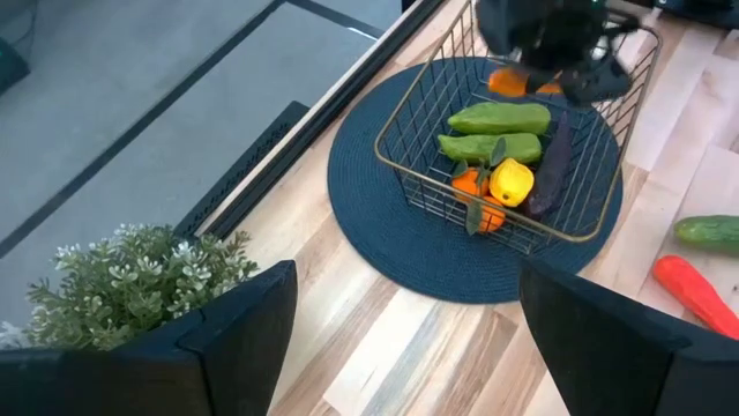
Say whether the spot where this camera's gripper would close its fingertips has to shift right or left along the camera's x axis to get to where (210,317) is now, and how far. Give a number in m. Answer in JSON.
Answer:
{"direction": "left", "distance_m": 0.041}

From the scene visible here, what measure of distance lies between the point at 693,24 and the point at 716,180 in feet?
0.921

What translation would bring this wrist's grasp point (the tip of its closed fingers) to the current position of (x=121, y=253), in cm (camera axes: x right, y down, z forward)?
(-19.5, 1.2, 16.3)

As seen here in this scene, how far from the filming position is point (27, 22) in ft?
7.256

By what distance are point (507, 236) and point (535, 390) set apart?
168mm

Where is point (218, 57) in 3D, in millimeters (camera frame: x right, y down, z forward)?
(-800, -801, 1925)

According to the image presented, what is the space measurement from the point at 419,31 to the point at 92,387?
67.9 cm

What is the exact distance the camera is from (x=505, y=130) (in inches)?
18.87

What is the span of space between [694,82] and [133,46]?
2.458 meters

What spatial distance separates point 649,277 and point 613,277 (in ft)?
0.124

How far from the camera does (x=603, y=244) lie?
0.432 meters

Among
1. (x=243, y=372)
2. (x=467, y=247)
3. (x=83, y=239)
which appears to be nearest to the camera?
(x=243, y=372)

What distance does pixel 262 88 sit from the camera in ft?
5.874

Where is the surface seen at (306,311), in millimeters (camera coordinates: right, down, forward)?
(-78, 117, 441)

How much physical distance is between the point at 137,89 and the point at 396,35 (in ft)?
5.942

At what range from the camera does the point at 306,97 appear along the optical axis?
5.674 ft

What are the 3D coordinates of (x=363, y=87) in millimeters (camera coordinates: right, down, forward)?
(-16, -195, 584)

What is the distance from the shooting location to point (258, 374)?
0.080 metres

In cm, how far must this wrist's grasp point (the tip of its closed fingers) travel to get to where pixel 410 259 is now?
34.6

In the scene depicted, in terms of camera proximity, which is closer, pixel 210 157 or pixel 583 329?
pixel 583 329

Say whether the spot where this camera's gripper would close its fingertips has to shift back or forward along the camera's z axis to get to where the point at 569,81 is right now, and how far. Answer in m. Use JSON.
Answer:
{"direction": "forward", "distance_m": 0.214}

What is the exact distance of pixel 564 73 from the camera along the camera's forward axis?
0.328 metres

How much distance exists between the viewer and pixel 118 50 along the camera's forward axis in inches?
80.68

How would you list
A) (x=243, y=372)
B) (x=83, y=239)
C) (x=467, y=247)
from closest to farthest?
(x=243, y=372)
(x=467, y=247)
(x=83, y=239)

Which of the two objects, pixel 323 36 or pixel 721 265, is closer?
pixel 721 265

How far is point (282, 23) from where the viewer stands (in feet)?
6.509

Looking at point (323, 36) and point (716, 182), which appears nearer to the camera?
point (716, 182)
